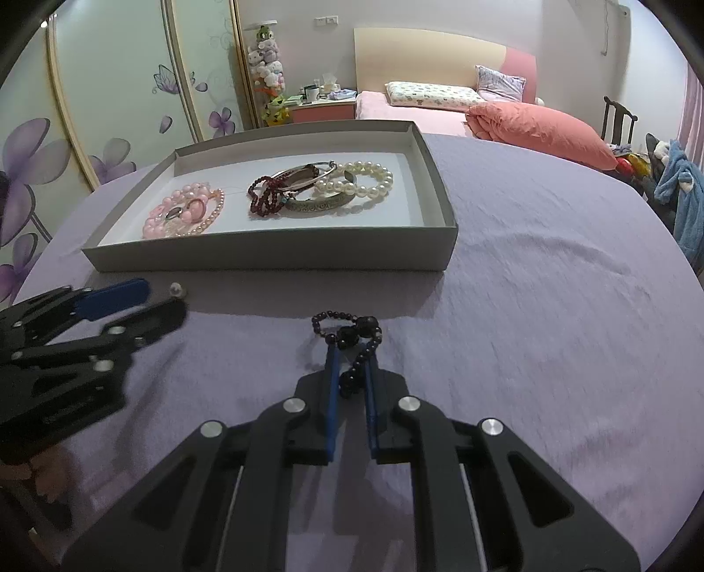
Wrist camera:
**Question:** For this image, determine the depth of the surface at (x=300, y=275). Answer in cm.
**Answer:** about 16.3 centimeters

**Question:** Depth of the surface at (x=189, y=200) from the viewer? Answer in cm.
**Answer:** about 22.7 centimeters

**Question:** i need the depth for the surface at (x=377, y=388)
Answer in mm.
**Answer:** about 85 millimeters

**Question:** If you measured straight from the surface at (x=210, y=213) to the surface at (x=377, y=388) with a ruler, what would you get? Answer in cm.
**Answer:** about 21.3 centimeters

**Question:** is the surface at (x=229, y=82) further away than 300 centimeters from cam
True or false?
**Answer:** false

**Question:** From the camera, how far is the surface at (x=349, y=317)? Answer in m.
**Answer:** about 0.139 meters

